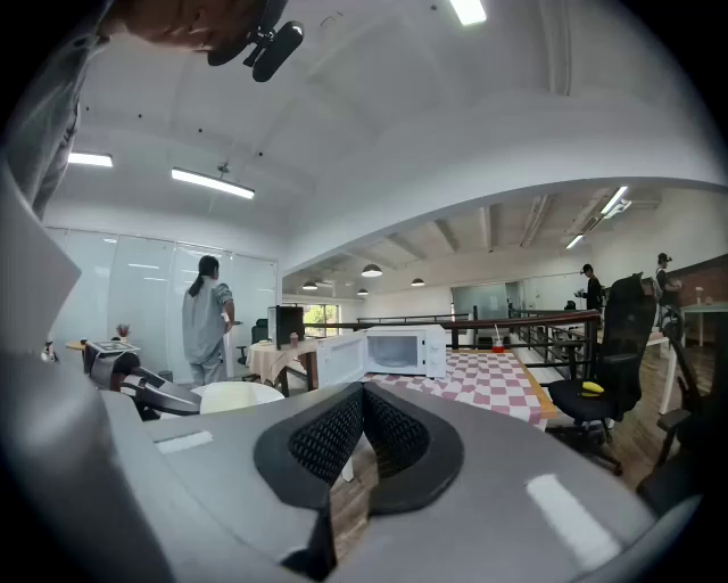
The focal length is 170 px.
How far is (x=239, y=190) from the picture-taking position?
1892 millimetres

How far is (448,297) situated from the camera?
533.3 cm

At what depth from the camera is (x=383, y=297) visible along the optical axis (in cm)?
606.5

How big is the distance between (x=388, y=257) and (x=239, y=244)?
457.9cm

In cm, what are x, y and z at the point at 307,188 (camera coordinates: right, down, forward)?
(-113.6, -213.1, 305.9)

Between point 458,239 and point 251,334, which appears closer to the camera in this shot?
point 251,334

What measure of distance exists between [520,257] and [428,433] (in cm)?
648.1

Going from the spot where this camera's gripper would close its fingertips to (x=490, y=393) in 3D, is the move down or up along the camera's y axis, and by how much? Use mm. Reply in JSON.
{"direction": "down", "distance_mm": 352}

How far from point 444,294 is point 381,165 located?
14.632 feet

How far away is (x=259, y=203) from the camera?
127.08 inches

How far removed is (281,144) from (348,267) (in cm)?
447.5

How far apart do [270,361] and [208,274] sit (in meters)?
1.050

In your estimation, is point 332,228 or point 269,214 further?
point 269,214

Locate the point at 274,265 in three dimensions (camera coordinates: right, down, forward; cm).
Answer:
(-203.2, -64.3, 362.9)

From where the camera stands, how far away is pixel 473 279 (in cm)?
511.7

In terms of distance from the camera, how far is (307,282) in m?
5.585

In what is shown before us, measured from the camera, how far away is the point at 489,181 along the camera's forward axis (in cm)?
135.7

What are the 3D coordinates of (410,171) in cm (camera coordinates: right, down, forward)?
(59.7, -159.8, 192.2)

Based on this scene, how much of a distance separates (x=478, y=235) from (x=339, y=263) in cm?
480.4

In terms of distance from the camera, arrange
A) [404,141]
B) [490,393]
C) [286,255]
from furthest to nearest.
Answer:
[286,255] → [404,141] → [490,393]

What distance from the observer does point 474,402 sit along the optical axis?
20.30 inches

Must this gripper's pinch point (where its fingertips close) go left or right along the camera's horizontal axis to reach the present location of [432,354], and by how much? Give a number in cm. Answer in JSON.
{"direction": "right", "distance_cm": 36.2}

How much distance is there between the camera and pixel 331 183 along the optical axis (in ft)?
9.382

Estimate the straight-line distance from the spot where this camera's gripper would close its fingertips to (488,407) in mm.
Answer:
667

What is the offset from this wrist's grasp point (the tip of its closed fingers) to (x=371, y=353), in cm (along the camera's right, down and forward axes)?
(5.0, 29.9, 88.2)

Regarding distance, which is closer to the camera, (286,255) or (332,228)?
(332,228)

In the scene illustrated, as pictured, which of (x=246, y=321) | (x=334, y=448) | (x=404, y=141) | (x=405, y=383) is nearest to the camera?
(x=334, y=448)
